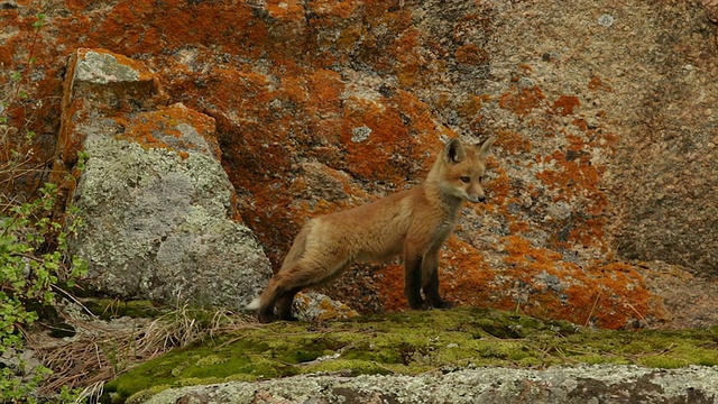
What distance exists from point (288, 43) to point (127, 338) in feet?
18.2

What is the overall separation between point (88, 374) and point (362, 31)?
7.00 meters

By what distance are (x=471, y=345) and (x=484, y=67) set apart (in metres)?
7.17

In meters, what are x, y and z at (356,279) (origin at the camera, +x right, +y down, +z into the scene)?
(-0.02, 0.69, 16.06)

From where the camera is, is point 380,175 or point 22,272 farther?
point 380,175

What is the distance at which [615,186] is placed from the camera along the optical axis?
16.3 meters

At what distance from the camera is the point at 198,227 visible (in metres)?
14.8

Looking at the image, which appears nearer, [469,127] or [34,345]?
[34,345]

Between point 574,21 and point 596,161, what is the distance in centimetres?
187

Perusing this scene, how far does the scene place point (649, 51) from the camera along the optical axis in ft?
56.7

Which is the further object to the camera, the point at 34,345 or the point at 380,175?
the point at 380,175

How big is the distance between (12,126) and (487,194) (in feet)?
14.1

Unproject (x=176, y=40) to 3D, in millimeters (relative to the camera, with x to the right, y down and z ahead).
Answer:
(-1734, -1531, 17250)

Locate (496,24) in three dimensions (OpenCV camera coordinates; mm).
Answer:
(1357, -1756, 17906)

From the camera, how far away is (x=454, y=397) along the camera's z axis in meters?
8.74

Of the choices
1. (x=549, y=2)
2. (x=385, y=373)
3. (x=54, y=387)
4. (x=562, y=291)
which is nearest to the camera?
(x=385, y=373)

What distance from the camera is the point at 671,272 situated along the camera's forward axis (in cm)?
1552

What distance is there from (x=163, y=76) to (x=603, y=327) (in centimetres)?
478

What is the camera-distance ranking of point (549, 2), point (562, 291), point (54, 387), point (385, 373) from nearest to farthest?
point (385, 373) → point (54, 387) → point (562, 291) → point (549, 2)

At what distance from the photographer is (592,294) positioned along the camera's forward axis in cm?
1518

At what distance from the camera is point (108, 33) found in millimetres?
16984

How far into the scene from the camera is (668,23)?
56.9 feet

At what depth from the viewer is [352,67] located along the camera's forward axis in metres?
17.8
